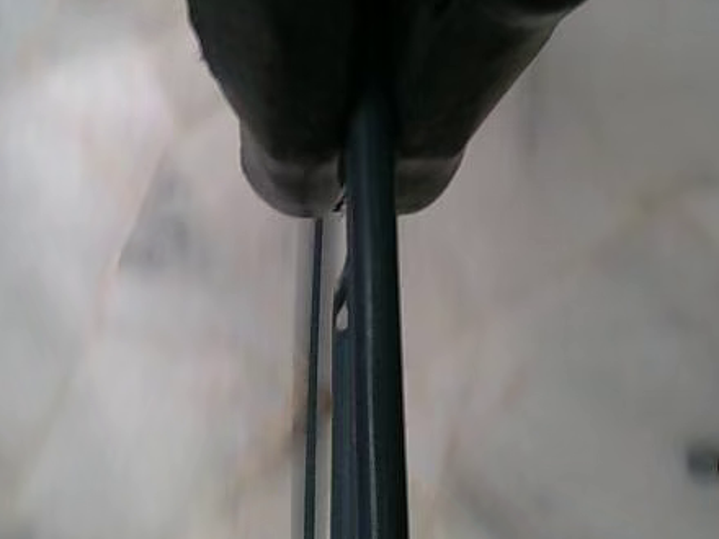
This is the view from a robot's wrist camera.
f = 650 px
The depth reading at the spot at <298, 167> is 79 millimetres.
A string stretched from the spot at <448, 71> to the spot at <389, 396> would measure 32 millimetres.
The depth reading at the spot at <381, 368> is 62 millimetres.
